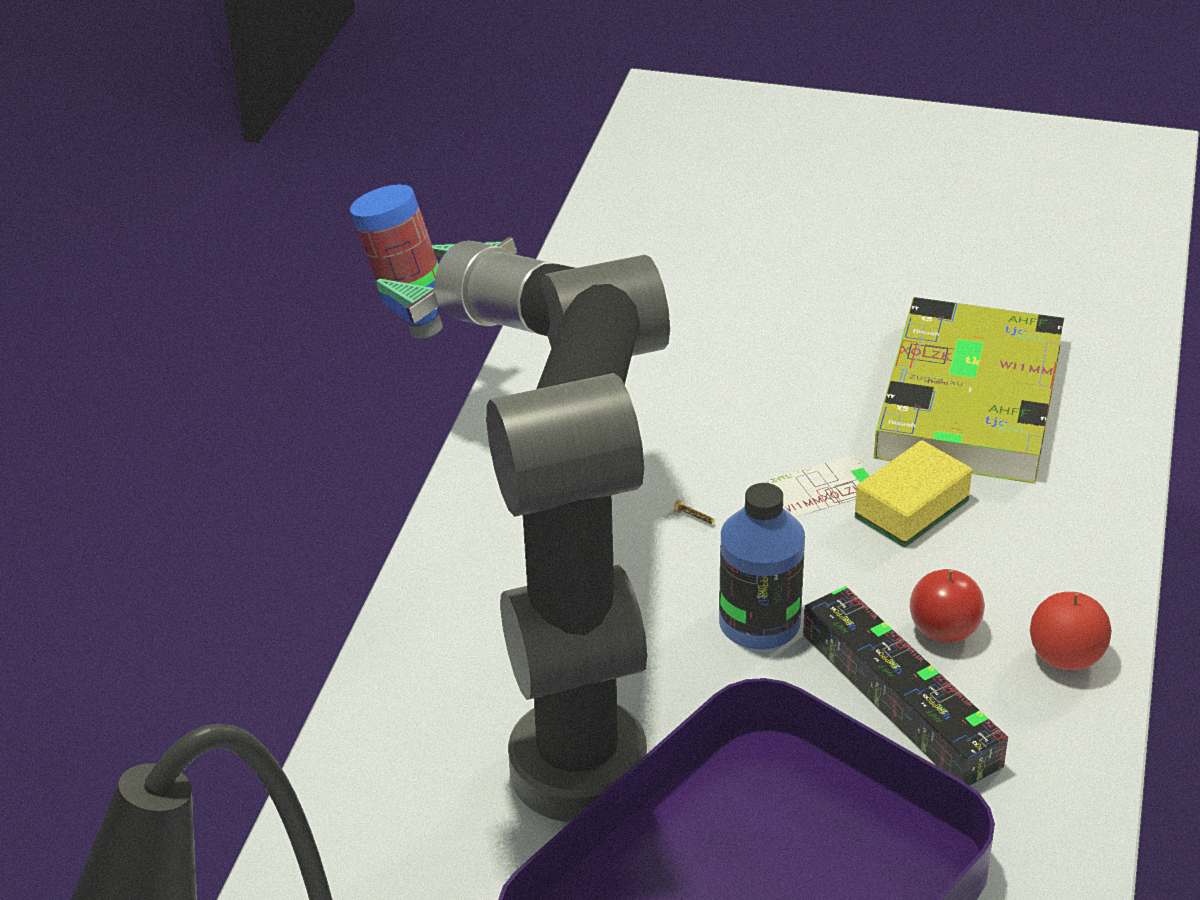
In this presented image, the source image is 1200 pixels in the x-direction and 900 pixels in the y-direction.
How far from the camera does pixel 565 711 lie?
1532mm

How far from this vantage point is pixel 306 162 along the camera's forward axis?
410.4 cm

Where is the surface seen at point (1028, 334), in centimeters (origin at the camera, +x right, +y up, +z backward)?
(39.9, 10.7, -198.2)

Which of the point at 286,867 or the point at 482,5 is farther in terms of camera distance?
the point at 482,5

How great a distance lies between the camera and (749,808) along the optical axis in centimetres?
158.3

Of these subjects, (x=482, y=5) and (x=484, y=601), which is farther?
(x=482, y=5)

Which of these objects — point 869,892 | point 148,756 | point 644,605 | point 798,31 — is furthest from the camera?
point 798,31

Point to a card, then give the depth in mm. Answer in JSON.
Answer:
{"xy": [821, 485], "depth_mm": 1870}

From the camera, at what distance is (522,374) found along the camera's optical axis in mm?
2005

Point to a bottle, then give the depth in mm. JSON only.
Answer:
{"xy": [398, 247], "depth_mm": 1879}

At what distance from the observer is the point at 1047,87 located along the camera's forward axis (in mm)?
4266

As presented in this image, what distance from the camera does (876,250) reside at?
84.75 inches

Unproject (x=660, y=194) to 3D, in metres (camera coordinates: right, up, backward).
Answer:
(0.064, 0.269, -2.242)

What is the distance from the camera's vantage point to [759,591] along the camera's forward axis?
1.675m

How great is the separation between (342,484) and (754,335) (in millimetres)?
1434

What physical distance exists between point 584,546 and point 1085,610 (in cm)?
45.4

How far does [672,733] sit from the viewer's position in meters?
1.580

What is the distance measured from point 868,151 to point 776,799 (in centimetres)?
93.3

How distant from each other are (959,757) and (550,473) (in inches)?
16.51
